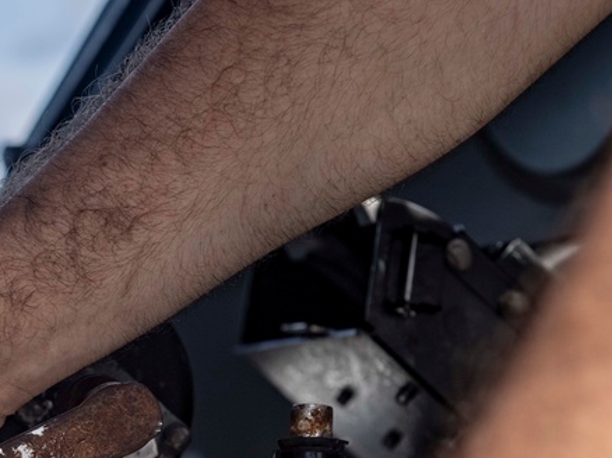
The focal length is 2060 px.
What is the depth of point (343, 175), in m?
1.084
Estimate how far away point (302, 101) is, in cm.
106.6
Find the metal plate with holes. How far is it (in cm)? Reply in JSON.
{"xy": [361, 400], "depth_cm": 136.6}
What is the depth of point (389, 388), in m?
1.357
